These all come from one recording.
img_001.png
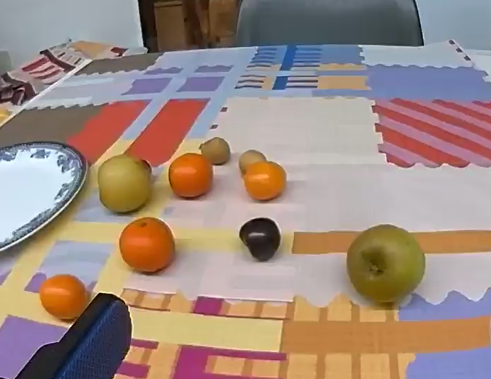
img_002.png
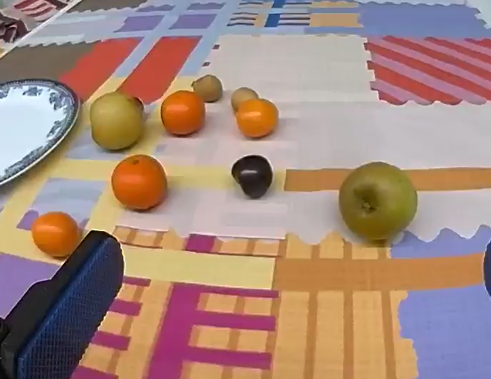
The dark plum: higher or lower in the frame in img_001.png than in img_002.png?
lower

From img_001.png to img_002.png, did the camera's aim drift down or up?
down

